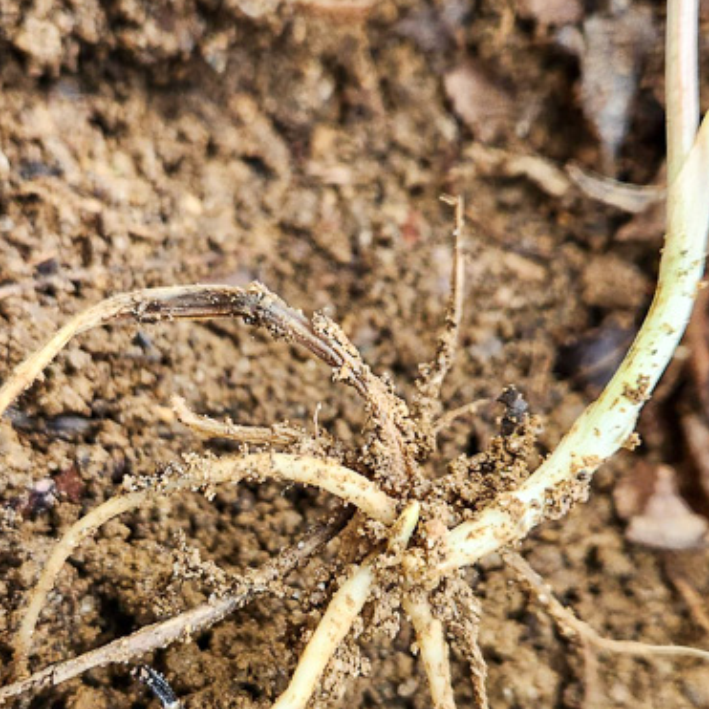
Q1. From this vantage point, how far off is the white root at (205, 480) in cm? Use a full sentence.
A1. Relative to the camera, the white root at (205, 480) sits at a depth of 10.3 cm.

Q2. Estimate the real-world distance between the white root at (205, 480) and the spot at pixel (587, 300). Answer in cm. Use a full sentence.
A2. The Euclidean distance from the white root at (205, 480) to the spot at pixel (587, 300) measures 5.5 cm.

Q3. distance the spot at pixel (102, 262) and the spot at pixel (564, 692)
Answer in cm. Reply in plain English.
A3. Straight-line distance, the spot at pixel (102, 262) to the spot at pixel (564, 692): 6.4 cm.

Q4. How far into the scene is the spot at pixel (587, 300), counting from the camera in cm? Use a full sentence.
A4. From the viewpoint of this photo, the spot at pixel (587, 300) is 13.2 cm away.

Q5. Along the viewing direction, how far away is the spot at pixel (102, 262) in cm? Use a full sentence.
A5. From the viewpoint of this photo, the spot at pixel (102, 262) is 12.2 cm away.

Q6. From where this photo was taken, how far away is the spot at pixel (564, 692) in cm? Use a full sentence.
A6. The spot at pixel (564, 692) has a depth from the camera of 11.4 cm.

